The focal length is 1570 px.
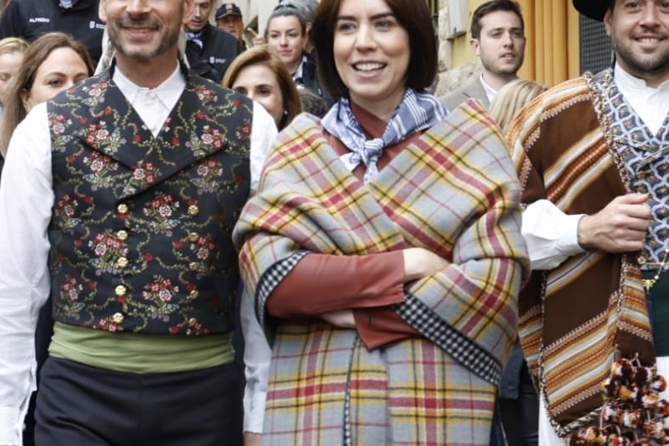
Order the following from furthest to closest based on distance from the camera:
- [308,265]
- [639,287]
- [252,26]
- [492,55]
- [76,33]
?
[252,26] → [76,33] → [492,55] → [639,287] → [308,265]

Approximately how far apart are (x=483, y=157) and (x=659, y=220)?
0.95 metres

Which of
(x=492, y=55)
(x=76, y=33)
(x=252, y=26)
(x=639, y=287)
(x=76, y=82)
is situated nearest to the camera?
(x=639, y=287)

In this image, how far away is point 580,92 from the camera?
4460mm

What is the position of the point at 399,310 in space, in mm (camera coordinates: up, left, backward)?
(-182, -135, -3309)

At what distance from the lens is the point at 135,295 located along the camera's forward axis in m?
3.56

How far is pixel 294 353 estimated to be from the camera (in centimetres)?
344

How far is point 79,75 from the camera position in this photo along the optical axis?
17.0ft

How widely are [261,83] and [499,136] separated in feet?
7.84

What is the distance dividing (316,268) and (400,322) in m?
0.21

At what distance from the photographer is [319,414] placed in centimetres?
336

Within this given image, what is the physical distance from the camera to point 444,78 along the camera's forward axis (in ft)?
32.5

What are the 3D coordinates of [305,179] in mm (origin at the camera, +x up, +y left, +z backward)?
(95, 63, -3440)

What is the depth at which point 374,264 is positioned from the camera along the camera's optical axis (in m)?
3.31

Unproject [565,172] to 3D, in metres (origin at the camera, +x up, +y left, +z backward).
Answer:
(0.14, -0.64, -4.42)

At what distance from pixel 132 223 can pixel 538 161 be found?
1.39 meters

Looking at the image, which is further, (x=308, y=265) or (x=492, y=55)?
(x=492, y=55)

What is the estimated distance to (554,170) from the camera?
14.6 feet

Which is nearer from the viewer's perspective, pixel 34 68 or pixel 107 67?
pixel 107 67

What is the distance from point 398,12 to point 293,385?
2.86ft

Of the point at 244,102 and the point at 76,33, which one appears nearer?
the point at 244,102

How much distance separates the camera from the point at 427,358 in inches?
131

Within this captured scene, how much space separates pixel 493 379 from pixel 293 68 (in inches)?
181
